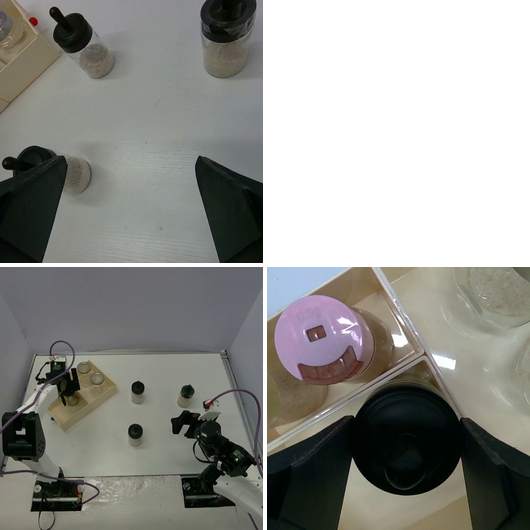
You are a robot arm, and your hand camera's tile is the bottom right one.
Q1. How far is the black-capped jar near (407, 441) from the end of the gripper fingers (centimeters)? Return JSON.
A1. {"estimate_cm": 4.0}

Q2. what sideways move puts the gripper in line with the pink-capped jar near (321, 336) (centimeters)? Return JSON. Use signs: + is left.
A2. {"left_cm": 4.4}

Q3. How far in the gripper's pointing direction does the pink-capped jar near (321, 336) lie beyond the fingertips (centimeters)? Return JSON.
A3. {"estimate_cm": 2.1}

